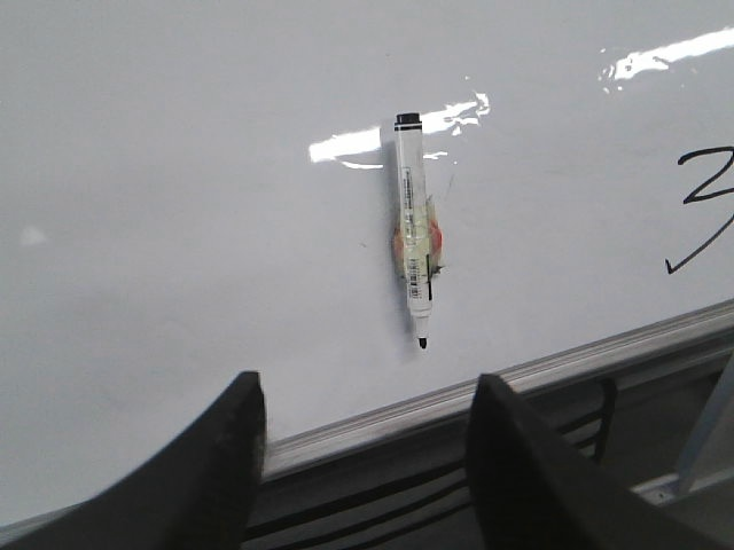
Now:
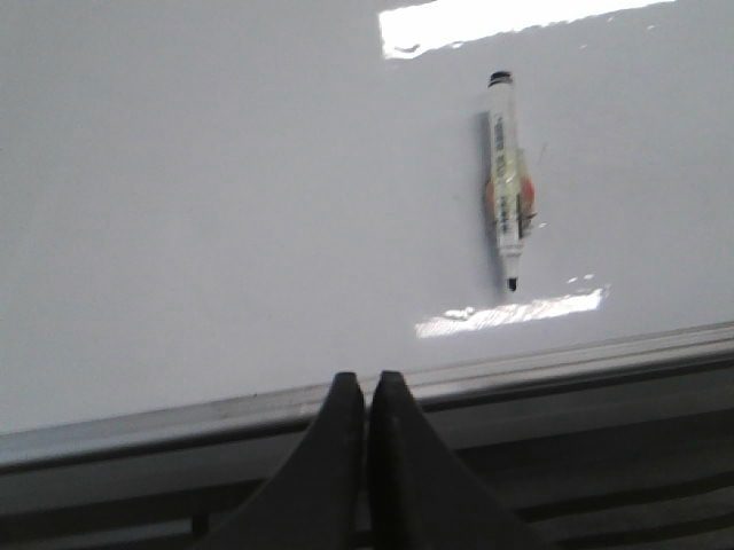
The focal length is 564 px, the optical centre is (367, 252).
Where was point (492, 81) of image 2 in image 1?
[400, 126]
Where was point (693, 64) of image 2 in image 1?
[605, 77]
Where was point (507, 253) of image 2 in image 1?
[417, 315]
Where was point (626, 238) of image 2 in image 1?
[528, 273]
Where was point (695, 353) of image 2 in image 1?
[580, 374]
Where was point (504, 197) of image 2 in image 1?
[414, 260]
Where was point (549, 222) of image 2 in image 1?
[458, 266]
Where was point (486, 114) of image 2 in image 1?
[393, 153]
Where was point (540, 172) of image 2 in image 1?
[448, 212]
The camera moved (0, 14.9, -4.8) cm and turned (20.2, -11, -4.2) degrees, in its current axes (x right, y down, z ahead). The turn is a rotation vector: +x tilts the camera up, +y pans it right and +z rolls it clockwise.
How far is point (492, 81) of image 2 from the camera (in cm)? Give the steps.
Same point in image 1: (400, 126)
Lens distortion: small
Without the rotation = (400, 126) rotated by (-20.2, 11, 4.2) degrees = (513, 334)
Parallax in y = 334 - 81 = 253 px
Pixels from centre = 334 - 252 = 82 px
Depth = (focal length * move down - pixels from centre * move ahead) / parallax = (564 * 14.9 - 82 * (-4.8)) / 253 = (8403.6 - (-393.6)) / 253 = 8797.2 / 253 = 34.8 cm
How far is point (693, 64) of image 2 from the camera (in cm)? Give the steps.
Same point in image 1: (605, 77)
Lens distortion: small
Without the rotation = (605, 77) rotated by (-20.2, 11, 4.2) degrees = (739, 297)
Parallax in y = 297 - 64 = 233 px
Pixels from centre = 297 - 252 = 45 px
Depth = (focal length * move down - pixels from centre * move ahead) / parallax = (564 * 14.9 - 45 * (-4.8)) / 233 = (8403.6 - (-216)) / 233 = 8619.6 / 233 = 37.0 cm
